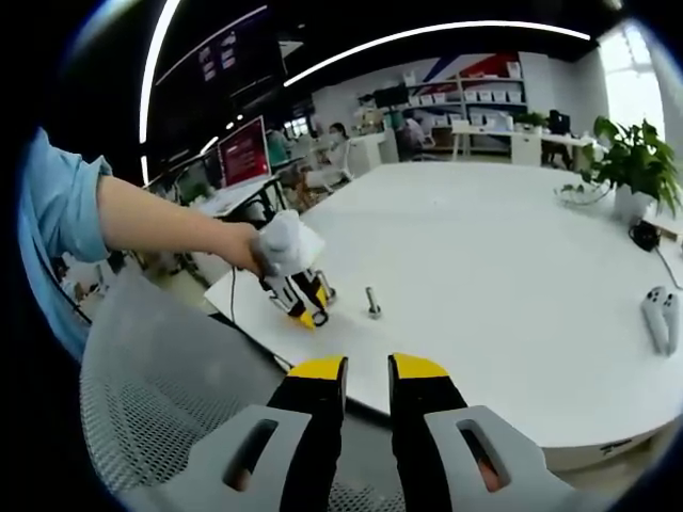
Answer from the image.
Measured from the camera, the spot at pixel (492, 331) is 27.7 cm away.
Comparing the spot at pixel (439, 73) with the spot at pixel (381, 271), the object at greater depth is the spot at pixel (439, 73).
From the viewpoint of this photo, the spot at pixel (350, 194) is 94.2 cm away.
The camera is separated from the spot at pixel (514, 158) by 214.3 cm.
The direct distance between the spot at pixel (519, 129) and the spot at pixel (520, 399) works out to 359.6 cm.
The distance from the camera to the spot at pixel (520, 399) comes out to 18.0 cm.
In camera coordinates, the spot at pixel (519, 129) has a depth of 224.4 cm.
